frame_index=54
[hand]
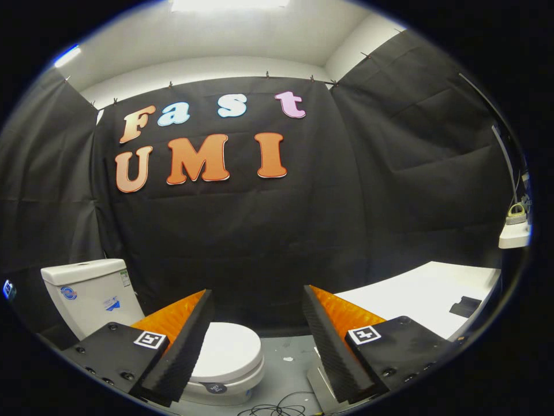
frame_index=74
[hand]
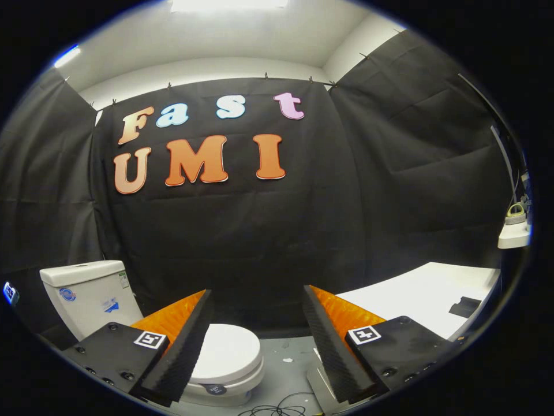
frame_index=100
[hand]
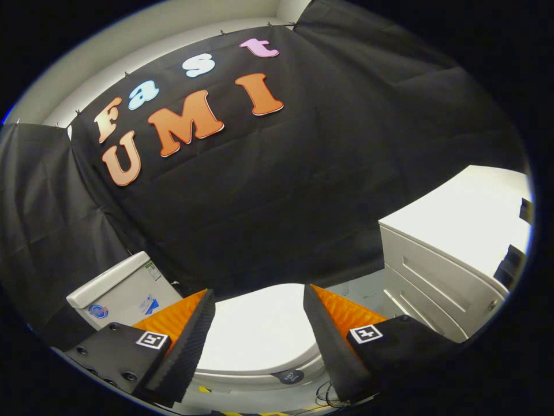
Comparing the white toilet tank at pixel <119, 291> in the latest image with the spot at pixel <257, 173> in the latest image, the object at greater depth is the spot at pixel <257, 173> in the latest image.
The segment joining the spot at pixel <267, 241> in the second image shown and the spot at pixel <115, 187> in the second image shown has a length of 118 centimetres.
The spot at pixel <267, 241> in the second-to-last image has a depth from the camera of 109 centimetres.
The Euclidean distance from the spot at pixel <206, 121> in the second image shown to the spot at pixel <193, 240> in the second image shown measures 92 centimetres.
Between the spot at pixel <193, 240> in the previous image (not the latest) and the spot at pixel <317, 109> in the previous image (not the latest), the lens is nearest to the spot at pixel <193, 240> in the previous image (not the latest).
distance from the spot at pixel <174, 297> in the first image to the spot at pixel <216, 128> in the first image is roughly 139 centimetres
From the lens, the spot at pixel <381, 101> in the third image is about 80 centimetres away.
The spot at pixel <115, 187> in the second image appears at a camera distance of 95 centimetres.
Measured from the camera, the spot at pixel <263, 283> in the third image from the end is 109 centimetres away.
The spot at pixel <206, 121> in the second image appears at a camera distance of 108 centimetres.
